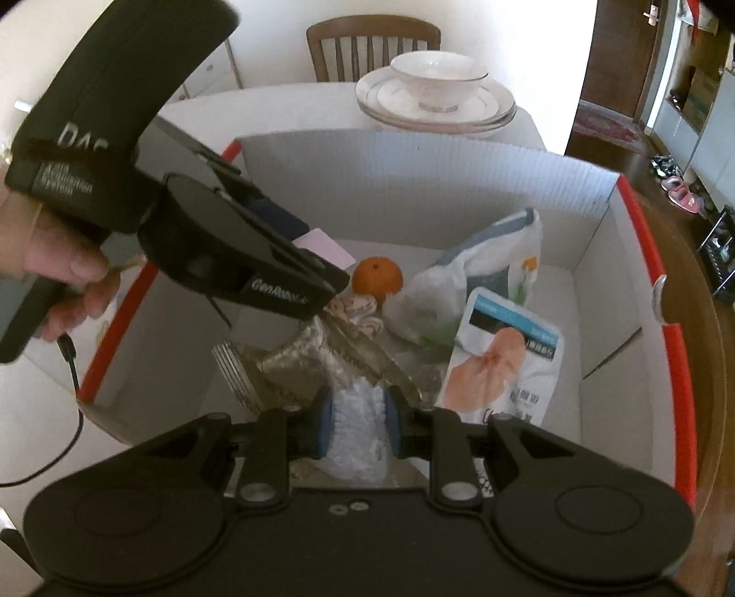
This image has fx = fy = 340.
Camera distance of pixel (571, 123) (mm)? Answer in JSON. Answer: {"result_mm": 917}
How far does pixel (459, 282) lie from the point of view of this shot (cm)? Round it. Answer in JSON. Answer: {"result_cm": 16}
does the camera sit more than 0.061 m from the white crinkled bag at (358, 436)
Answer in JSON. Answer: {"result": true}
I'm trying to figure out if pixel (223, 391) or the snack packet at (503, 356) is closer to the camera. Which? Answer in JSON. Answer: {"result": "snack packet at (503, 356)"}
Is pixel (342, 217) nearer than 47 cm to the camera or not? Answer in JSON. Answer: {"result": true}
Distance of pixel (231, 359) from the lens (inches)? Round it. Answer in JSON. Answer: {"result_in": 8}
